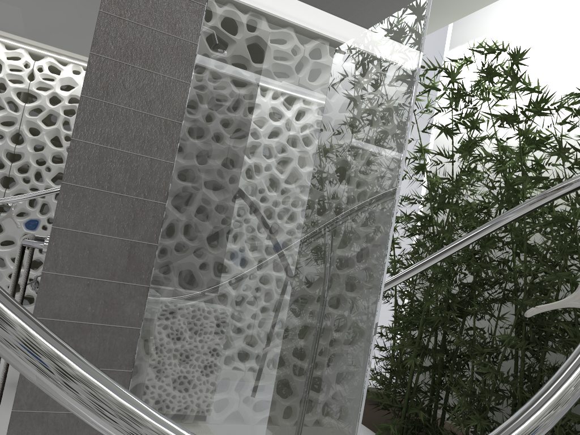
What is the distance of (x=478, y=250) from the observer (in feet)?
14.8

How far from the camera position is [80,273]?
4.93 ft

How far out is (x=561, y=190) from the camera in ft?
7.20

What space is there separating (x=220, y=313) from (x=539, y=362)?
3364mm

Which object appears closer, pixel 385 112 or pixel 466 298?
pixel 385 112

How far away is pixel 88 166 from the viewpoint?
151cm

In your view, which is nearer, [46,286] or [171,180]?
[46,286]

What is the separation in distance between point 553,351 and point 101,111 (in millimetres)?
3939

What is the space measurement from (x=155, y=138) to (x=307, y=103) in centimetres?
56

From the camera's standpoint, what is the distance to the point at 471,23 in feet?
20.5

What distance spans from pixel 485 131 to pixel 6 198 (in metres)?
4.97

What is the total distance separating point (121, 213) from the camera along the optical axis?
1.55 m

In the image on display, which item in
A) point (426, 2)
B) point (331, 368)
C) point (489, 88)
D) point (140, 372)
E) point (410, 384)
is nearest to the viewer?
point (140, 372)

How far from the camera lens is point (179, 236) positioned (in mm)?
1626

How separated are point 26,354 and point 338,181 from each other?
54.7 inches

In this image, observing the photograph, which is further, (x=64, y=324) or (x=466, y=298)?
(x=466, y=298)

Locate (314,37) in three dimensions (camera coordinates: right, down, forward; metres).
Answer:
(0.09, -0.66, 1.82)

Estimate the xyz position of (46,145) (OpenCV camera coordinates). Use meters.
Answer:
(-2.75, -0.81, 5.67)

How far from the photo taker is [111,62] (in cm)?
153

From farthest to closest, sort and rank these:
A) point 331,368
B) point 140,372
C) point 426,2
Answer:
point 426,2 → point 331,368 → point 140,372

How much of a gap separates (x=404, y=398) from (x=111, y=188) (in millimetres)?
3959

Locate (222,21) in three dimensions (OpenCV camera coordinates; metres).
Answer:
(-0.23, -0.65, 1.68)

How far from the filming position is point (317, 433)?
6.04ft
